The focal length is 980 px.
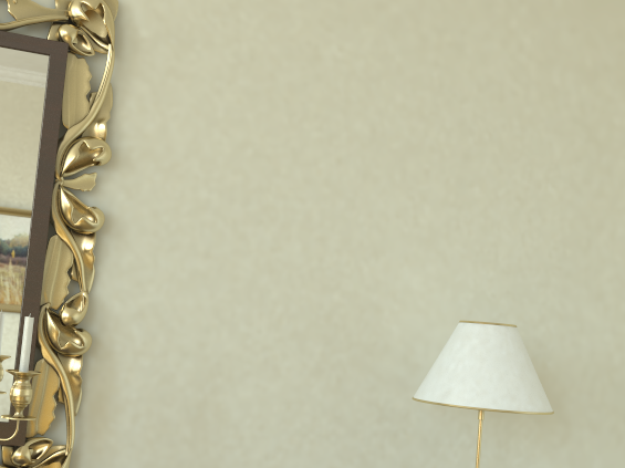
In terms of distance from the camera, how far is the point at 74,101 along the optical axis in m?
2.57

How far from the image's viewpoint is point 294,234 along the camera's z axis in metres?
2.84

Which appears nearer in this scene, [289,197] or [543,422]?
[289,197]

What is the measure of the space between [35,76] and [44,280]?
0.53 m

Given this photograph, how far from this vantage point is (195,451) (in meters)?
2.69

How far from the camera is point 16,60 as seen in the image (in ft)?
8.22

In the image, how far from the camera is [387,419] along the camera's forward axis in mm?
2930

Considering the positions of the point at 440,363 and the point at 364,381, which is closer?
the point at 440,363

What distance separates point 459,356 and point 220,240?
0.73 meters

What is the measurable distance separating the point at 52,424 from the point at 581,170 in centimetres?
186

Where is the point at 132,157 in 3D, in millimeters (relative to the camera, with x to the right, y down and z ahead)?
(-492, -208, 2664)

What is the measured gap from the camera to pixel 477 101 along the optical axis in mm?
3119

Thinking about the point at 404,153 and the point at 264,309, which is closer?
the point at 264,309

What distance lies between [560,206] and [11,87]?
1.76 metres

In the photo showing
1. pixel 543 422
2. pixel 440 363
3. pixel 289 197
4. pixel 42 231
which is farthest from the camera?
pixel 543 422

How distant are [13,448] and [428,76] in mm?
1631

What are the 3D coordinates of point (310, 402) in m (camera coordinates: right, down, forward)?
(-0.01, 0.49, 2.83)

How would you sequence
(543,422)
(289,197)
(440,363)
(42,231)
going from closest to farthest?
(42,231) → (440,363) → (289,197) → (543,422)

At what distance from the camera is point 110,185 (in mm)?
2636

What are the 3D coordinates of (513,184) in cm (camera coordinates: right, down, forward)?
(64, -16, 316)

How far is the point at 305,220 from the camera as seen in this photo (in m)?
2.86

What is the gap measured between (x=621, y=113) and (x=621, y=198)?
29 cm

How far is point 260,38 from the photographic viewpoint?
2835 mm
